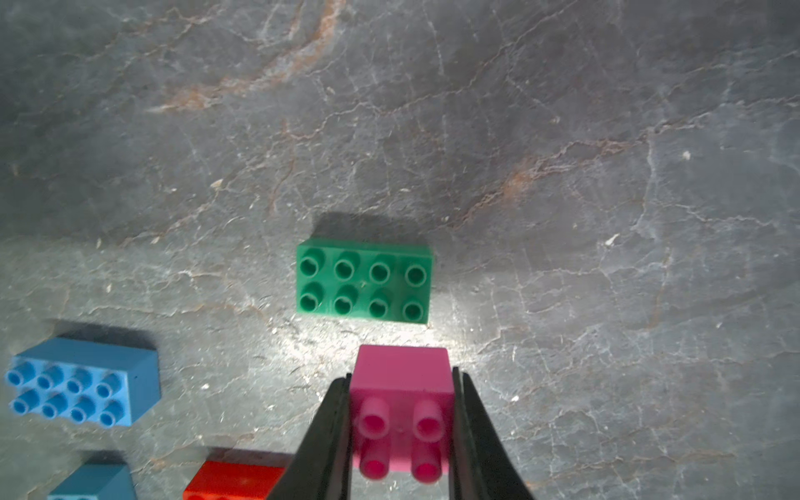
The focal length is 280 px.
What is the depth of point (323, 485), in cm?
5.3
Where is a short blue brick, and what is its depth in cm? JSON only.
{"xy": [79, 381], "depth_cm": 14.4}
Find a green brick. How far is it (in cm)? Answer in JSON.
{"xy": [356, 280], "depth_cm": 13.0}
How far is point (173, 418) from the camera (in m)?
0.173
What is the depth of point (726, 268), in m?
0.140
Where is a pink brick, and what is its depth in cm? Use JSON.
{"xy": [401, 384], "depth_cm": 8.4}
